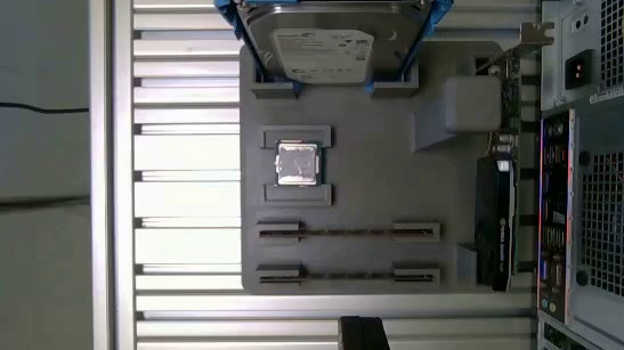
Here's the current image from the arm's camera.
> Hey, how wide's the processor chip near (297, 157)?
Just about 35 mm.
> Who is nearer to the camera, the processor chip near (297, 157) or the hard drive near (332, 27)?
the hard drive
